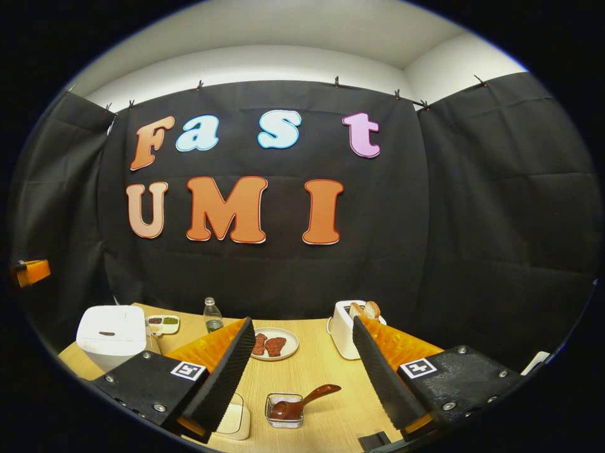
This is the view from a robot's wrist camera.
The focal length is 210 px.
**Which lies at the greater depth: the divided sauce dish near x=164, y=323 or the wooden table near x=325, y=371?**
The divided sauce dish

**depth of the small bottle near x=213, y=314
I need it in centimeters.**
About 53.9 cm

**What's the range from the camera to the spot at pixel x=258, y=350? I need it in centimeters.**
About 54.0 cm

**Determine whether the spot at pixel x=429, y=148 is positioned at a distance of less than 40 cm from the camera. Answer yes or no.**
No

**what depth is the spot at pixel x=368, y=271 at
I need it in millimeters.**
About 895 mm

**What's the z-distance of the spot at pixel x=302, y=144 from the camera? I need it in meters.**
About 0.821 m

